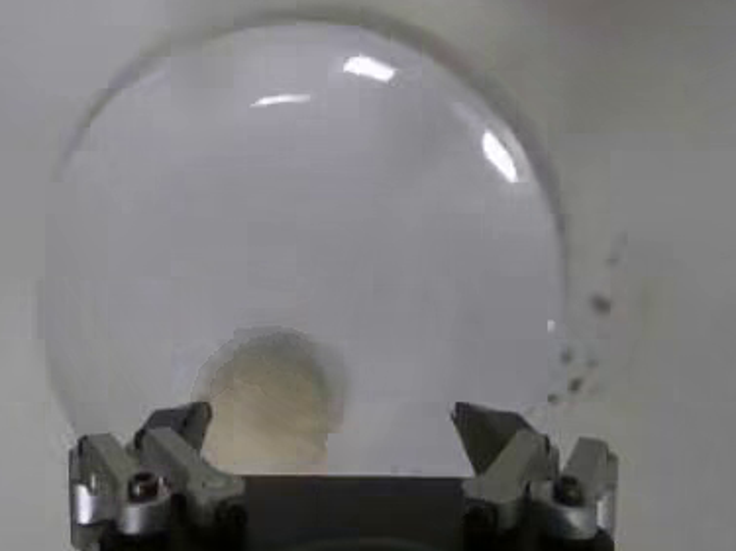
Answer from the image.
The scene depth at the surface at (254, 38) is 360 millimeters.
The photo places the surface at (8, 546) at a depth of 370 millimeters.
The distance of the surface at (324, 444) from the plate @ (316, 212) is about 142 millimeters.
The segment joining the surface at (258, 124) and the surface at (159, 238) has a length of 89 millimeters.
The plate @ (316, 212) sits 391 millimeters from the camera.
The distance from the camera to the surface at (159, 238) comes out to 372 millimeters.
The camera sees the surface at (324, 444) at a depth of 396 millimeters.
